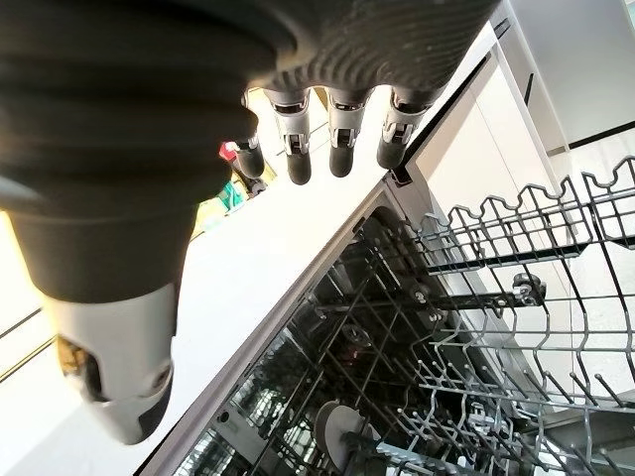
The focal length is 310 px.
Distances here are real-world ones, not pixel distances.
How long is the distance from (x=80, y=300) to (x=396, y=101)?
12.9 cm

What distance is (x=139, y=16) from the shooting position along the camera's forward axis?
4.0cm

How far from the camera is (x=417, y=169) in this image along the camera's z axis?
1.294 ft

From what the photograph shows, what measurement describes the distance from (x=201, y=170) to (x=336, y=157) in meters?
0.14

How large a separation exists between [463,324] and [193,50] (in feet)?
1.55

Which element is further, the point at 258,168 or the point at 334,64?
the point at 258,168

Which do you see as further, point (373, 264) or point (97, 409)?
point (373, 264)

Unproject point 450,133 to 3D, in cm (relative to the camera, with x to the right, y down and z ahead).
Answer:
(23.5, -19.0, 49.8)

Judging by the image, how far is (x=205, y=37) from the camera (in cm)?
4.7

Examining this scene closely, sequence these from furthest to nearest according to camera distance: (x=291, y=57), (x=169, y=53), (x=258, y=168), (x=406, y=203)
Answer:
1. (x=406, y=203)
2. (x=258, y=168)
3. (x=291, y=57)
4. (x=169, y=53)

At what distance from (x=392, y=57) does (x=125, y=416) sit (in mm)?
107

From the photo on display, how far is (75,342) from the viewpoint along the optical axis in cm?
6.0

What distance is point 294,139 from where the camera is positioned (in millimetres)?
163

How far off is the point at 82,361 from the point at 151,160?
0.139 feet

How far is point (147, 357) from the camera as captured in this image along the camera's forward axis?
6.8 cm

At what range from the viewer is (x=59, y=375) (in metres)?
0.19

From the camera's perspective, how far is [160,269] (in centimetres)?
6.0

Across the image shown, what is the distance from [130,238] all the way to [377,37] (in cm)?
6.6

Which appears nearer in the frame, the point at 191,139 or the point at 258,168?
the point at 191,139

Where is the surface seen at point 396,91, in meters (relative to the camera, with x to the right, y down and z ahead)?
(0.035, -0.060, 0.117)

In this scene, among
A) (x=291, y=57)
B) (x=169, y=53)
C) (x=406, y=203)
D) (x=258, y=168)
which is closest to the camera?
(x=169, y=53)

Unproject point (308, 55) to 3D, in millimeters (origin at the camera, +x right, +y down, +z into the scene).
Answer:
(1, -45, 71)

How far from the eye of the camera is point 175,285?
6.6 cm
